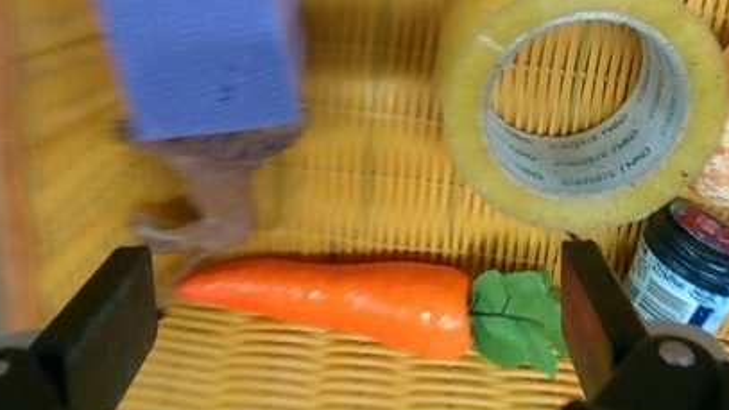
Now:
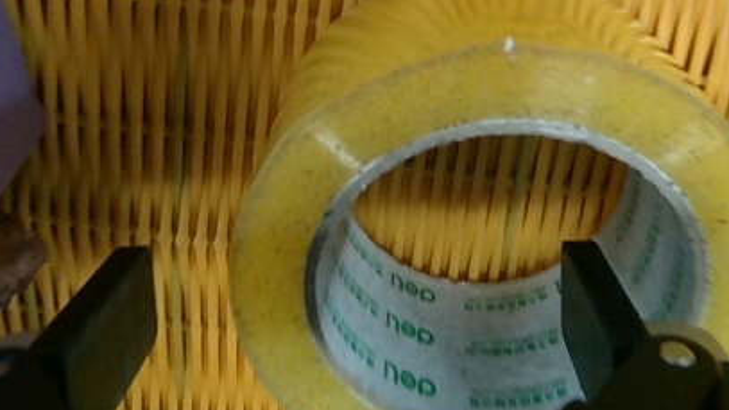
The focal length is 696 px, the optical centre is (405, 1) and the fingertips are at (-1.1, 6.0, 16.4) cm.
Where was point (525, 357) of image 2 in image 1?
[589, 165]
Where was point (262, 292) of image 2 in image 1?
[459, 112]
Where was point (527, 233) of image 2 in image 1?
[583, 106]
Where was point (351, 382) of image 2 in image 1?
[503, 164]
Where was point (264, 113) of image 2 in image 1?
[431, 34]
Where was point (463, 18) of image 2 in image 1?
out of view
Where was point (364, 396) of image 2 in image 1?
[509, 173]
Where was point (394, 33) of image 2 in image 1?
out of view
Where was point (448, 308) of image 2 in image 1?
[540, 147]
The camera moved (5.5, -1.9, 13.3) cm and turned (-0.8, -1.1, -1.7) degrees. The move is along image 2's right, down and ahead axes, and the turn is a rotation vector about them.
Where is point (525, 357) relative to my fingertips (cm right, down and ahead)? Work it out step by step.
Match in image 1: (589, 165)
Lens distortion: small
Without the rotation = (589, 165) rotated by (0.8, 1.1, 1.7) degrees = (598, 161)
Parallax in y = 161 - 357 = -196 px
Pixels from centre = 161 - 1 = 160 px
Depth = (focal length × move down - pixels from centre × move ahead) / parallax = (696 × (-1.9) - 160 × 13.3) / (-196) = (-1322.4 - 2128) / (-196) = -3450.4 / (-196) = 17.6 cm
Right of the camera = (x - centre x) × depth / focal length = (525 - 405) × 17.6 / 696 = 3.0 cm
Down from the camera = (y - centre y) × depth / focal length = (357 - 1) × 17.6 / 696 = 9.0 cm
From the fingertips = (right, down, depth) - fingertips = (3.0, 9.0, 17.6) - (-1.1, 6.0, 16.4) = (4.1, 3.0, 1.2) cm
Between the fingers? no
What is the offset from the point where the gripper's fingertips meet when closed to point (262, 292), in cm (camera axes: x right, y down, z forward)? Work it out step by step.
Match in image 1: (459, 112)
Lens distortion: small
Without the rotation = (459, 112) rotated by (0.8, 1.1, 1.7) degrees = (469, 104)
Parallax in x = 469 - 262 = 207 px
Pixels from centre = 469 - 405 = 64 px
Depth = (focal length × move right - pixels from centre × move ahead) / parallax = (696 × 5.5 - 64 × 13.3) / 207 = (3828 - 851.2) / 207 = 2976.8 / 207 = 14.4 cm
Right of the camera = (x - centre x) × depth / focal length = (262 - 405) × 14.4 / 696 = -3.0 cm
Down from the camera = (y - centre y) × depth / focal length = (292 - 1) × 14.4 / 696 = 6.0 cm
From the fingertips = (right, down, depth) - fingertips = (-3.0, 6.0, 14.4) - (-1.1, 6.0, 16.4) = (-1.9, 0.0, -2.0) cm
Between the fingers? yes
